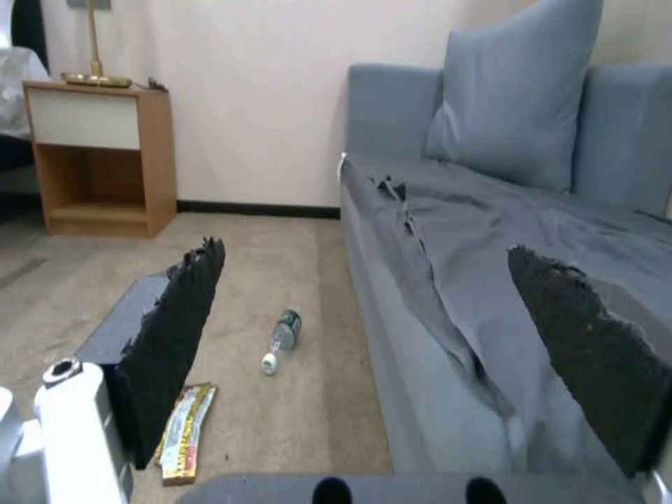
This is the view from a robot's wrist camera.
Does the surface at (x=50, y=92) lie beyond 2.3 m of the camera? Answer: nope
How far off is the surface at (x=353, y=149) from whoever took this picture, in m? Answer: 1.56 m
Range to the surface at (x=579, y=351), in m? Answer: 0.09 m
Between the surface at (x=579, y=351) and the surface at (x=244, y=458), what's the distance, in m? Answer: 0.65 m
